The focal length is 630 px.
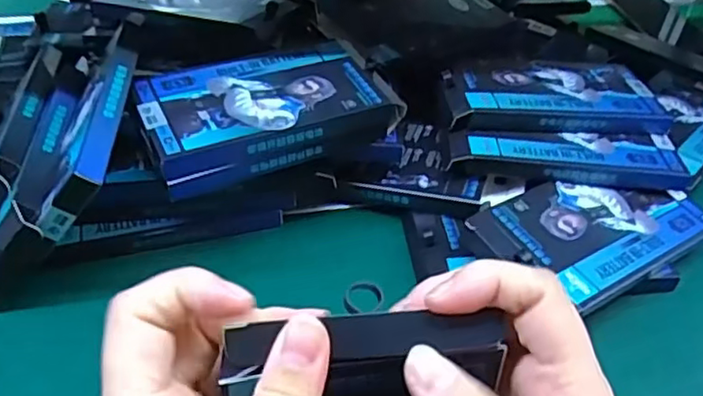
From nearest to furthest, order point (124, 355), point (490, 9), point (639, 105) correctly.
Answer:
point (124, 355)
point (639, 105)
point (490, 9)

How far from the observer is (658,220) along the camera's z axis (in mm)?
462

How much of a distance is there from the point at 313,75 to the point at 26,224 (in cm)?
21.8

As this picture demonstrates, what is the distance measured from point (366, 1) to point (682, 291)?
1.209 feet

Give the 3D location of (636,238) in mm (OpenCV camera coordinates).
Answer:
(201, 29, 445)

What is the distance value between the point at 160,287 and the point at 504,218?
298mm

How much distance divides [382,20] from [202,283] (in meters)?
0.426

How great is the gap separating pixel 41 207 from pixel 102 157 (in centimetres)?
5.3

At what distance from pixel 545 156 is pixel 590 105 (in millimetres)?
67

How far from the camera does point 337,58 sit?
19.23 inches

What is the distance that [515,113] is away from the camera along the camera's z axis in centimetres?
49.1

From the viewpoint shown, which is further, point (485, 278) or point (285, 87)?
point (285, 87)

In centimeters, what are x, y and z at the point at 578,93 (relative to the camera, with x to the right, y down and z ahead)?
(18.6, -8.6, 51.8)

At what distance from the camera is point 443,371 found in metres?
0.201

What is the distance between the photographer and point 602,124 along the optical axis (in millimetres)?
503

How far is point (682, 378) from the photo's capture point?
411 millimetres

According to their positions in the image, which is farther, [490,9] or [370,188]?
[490,9]

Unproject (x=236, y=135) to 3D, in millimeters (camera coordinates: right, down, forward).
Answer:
(-76, -41, 413)

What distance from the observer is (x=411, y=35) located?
561mm

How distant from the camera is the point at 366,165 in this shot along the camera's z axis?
507mm

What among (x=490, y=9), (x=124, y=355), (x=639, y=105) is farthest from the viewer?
(x=490, y=9)

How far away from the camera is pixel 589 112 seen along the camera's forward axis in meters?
0.500

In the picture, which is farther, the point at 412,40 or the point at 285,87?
the point at 412,40
